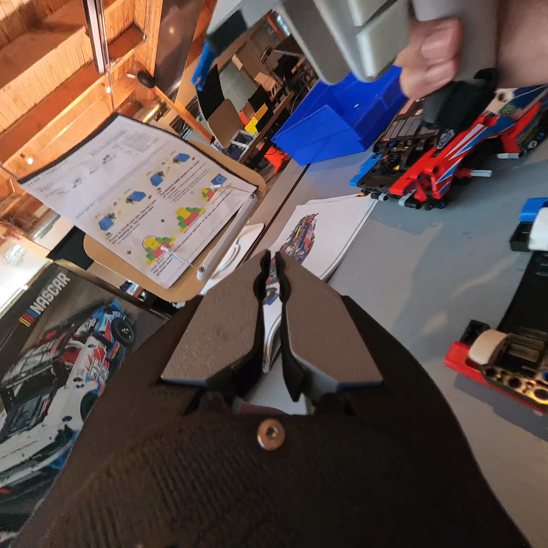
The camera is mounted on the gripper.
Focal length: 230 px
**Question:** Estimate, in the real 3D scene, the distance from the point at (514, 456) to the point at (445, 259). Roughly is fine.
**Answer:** 13 cm

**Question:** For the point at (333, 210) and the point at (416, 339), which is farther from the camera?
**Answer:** The point at (333, 210)

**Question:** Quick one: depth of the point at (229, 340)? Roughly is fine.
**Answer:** 8 cm

